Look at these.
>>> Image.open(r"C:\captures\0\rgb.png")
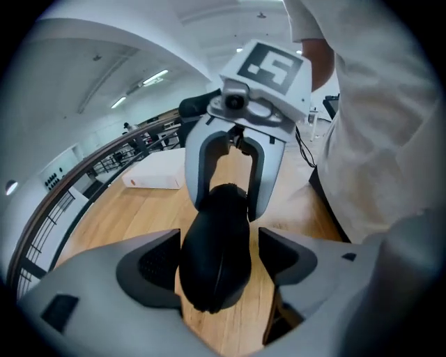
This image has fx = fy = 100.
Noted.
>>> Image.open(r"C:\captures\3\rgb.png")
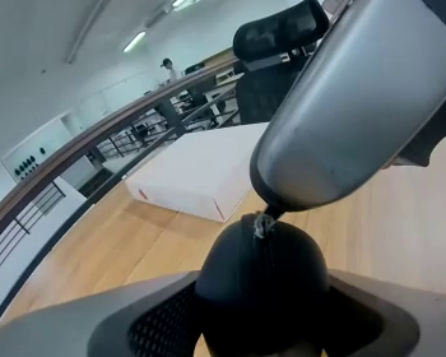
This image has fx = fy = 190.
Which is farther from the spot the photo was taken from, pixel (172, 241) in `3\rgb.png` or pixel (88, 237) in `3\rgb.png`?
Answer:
pixel (88, 237) in `3\rgb.png`
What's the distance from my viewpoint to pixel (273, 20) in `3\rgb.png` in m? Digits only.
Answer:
0.525
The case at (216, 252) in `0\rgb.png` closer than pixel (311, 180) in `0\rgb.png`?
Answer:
Yes.
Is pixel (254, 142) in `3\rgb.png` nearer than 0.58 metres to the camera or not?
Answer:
Yes.
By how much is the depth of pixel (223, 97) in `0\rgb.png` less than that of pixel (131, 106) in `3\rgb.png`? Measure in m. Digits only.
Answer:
0.776
